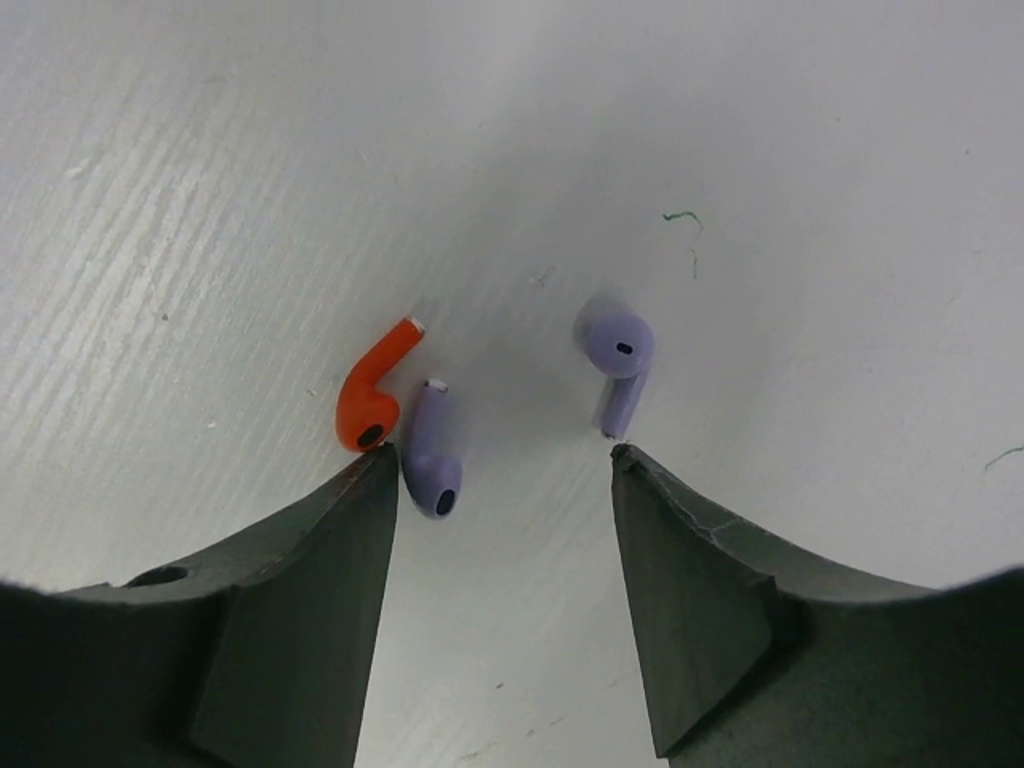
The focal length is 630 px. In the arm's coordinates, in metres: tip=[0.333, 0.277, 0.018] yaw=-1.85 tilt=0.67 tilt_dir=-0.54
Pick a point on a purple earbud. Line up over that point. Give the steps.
Purple earbud: pixel (432, 476)
Going straight down, the gripper lands at: (498, 446)
Gap right in the image ≈ -0.017 m
Gap up in the image ≈ -0.004 m
Image right, in the arm's axes = (cos(yaw), sin(yaw)) = (cos(-1.85), sin(-1.85)) = (-0.276, -0.961)
Image up, in the arm's axes = (-sin(yaw), cos(yaw)) = (0.961, -0.276)
Move = gap right · image right + gap up · image up = -0.017 · (-0.276, -0.961) + (-0.004) · (0.961, -0.276) = (0.001, 0.017) m
Target = tip + move = (0.333, 0.277) + (0.001, 0.017) = (0.334, 0.294) m
Distance to move = √(0.001² + 0.017²) = 0.017 m
Lined up already (within 0.02 m)? 0.017 < 0.02, so yes
